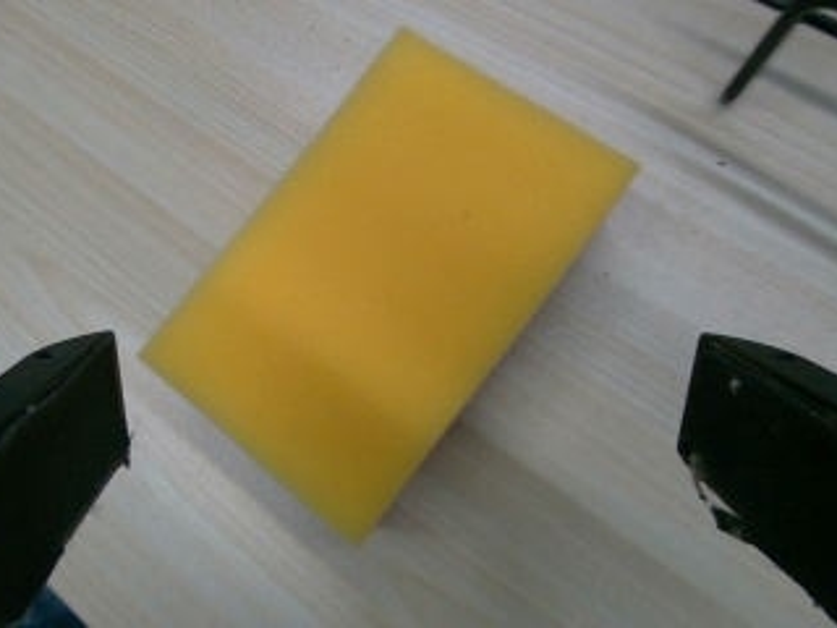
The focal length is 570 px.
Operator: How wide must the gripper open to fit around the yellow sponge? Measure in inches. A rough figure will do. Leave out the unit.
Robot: 3
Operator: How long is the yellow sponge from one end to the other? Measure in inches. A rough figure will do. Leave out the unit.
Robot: 4
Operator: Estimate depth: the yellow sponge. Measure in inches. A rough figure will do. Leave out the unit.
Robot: 5
